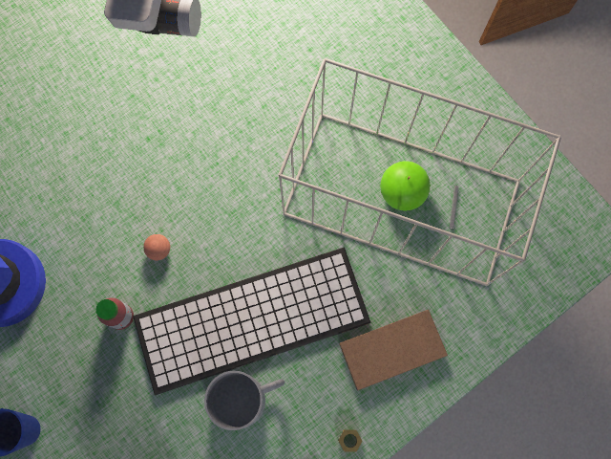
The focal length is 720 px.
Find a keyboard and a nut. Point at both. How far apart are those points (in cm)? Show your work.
Keyboard: at (250, 320), depth ≈ 114.1 cm
Nut: at (357, 444), depth ≈ 109.6 cm
Gap in the image plane ≈ 24.7 cm
Depth gap = 114.1 - 109.6 = 4.5 cm
Straight-line distance = √(gap in the image plane² + depth gap²) = √(24.7² + 4.5²) = 25.1 cm
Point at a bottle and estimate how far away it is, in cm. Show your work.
Pixel: (115, 314)
Edge pixels: (108, 326), (120, 301)
Size in the image = √((120 - 108)² + (326 - 301)²) = 28 px
Physical size ≈ 4.1 cm
Depth = focal length · physical size / size in the image = 720 · 4.1 / 28 = 105.4 cm
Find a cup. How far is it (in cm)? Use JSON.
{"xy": [14, 429], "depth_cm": 111.3}
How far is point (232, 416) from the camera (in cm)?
111.8
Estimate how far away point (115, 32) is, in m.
1.283
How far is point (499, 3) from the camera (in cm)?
190.6
